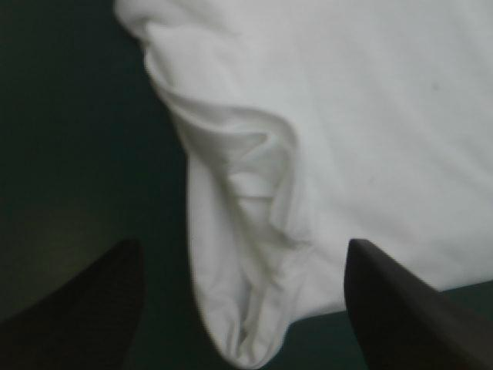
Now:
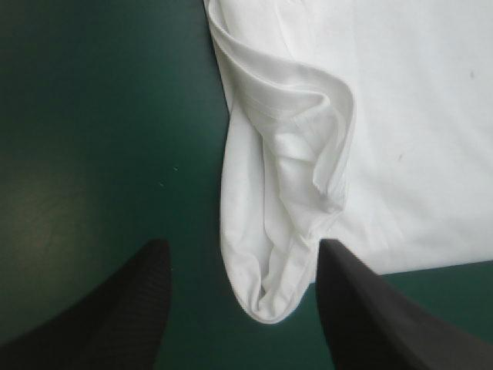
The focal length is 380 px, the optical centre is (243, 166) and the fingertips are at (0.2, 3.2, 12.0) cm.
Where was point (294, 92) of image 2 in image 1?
[237, 133]
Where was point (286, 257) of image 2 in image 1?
[262, 298]
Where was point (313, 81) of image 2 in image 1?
[253, 120]
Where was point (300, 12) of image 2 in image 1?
[236, 52]
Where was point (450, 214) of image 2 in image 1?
[435, 236]
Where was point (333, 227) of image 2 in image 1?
[311, 260]
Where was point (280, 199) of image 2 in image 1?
[249, 237]
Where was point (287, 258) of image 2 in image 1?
[263, 299]
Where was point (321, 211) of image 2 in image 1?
[289, 248]
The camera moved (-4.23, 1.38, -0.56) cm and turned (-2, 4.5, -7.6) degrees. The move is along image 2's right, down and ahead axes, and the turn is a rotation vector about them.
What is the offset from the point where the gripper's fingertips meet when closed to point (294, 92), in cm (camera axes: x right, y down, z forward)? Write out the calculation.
In image 1: (237, 133)
Lens distortion: small
With the camera's turn undone = (237, 133) rotated by (2, -4.5, 7.6) degrees = (212, 117)
Parallax in x = 212 − 294 = -82 px
Pixels from centre = 212 − 243 = -31 px
Depth = (focal length × move right − pixels from centre × move ahead) / parallax = (380 × (-4.23) − (-31) × (-0.56)) / (-82) = (-1607.4 − 17.36) / (-82) = -1624.76 / (-82) = 19.8 cm
Right of the camera = (x − centre x) × depth / focal length = (294 − 243) × 19.8 / 380 = 2.7 cm
Down from the camera = (y − centre y) × depth / focal length = (92 − 166) × 19.8 / 380 = -3.9 cm
Offset = (right, down, depth) − fingertips = (2.7, -3.9, 19.8) − (0.2, 3.2, 12.0) = (2.5, -7.1, 7.8) cm
Between the fingers? no
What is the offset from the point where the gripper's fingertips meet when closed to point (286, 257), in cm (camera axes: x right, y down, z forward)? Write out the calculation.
In image 1: (262, 298)
Lens distortion: small
With the camera's turn undone = (262, 298) rotated by (2, -4.5, 7.6) degrees = (216, 283)
Parallax in x = 216 − 286 = -70 px
Pixels from centre = 216 − 243 = -27 px
Depth = (focal length × move right − pixels from centre × move ahead) / parallax = (380 × (-4.23) − (-27) × (-0.56)) / (-70) = (-1607.4 − 15.12) / (-70) = -1622.52 / (-70) = 23.2 cm
Right of the camera = (x − centre x) × depth / focal length = (286 − 243) × 23.2 / 380 = 2.6 cm
Down from the camera = (y − centre y) × depth / focal length = (257 − 166) × 23.2 / 380 = 5.6 cm
Offset = (right, down, depth) − fingertips = (2.6, 5.6, 23.2) − (0.2, 3.2, 12.0) = (2.4, 2.4, 11.2) cm
Between the fingers? no
